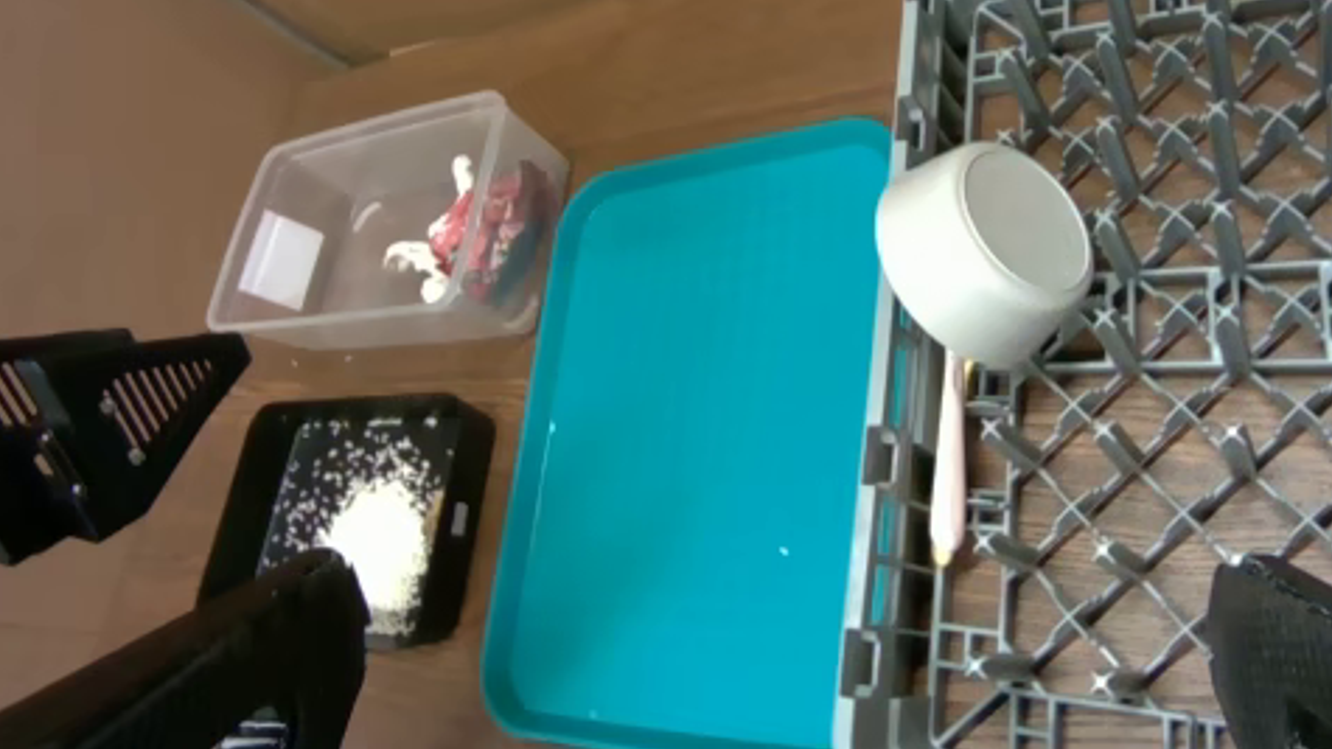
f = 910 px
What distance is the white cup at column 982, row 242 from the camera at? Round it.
Depth: 17 inches.
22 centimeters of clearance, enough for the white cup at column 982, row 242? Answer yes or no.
yes
